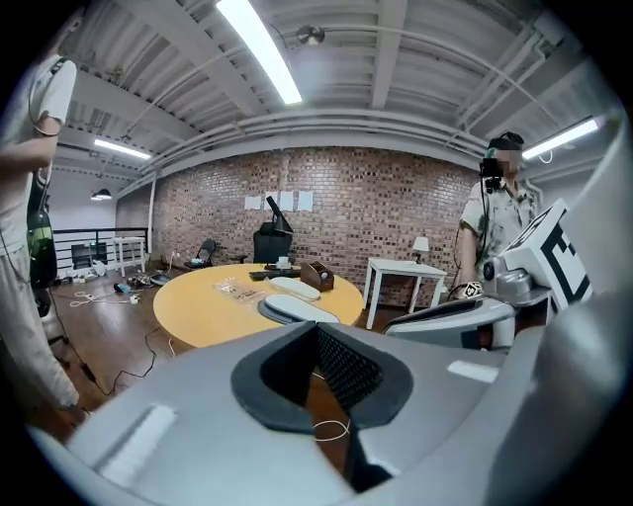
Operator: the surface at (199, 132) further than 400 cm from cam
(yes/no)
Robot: No
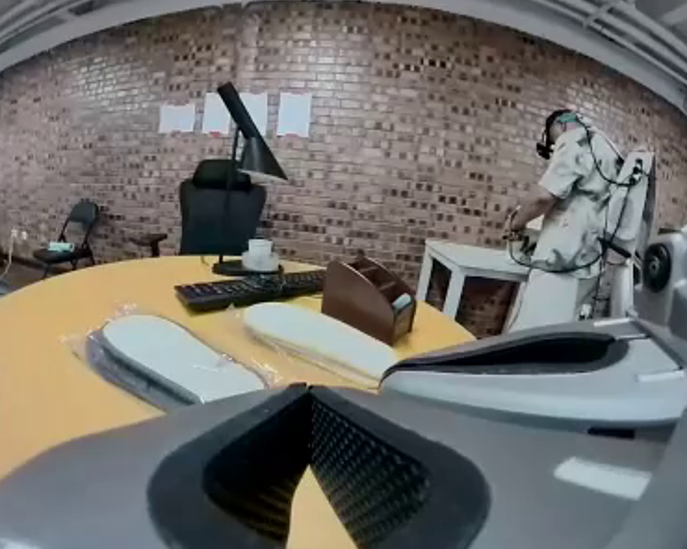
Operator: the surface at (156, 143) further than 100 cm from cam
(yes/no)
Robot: Yes
